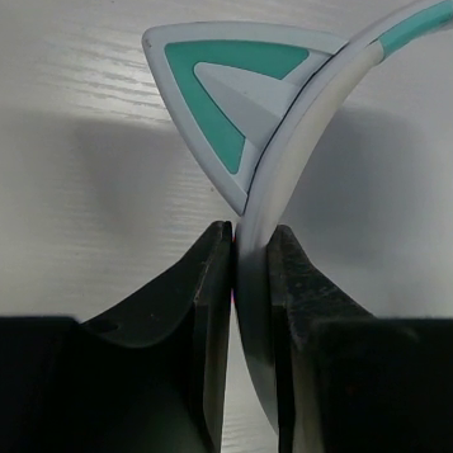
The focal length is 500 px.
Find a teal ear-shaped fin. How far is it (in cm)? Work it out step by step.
Pixel: (231, 79)
Edges: (143, 35), (280, 120)
Span in the image = √((280 - 143)² + (120 - 35)²) = 161 px
Actual span ≈ 3.8 cm
Depth = focal length × actual span / span in the image = 500 × 3.8 / 161 = 11.8 cm
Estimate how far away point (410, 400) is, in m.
0.03
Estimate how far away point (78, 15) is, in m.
0.19
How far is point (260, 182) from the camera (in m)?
0.12
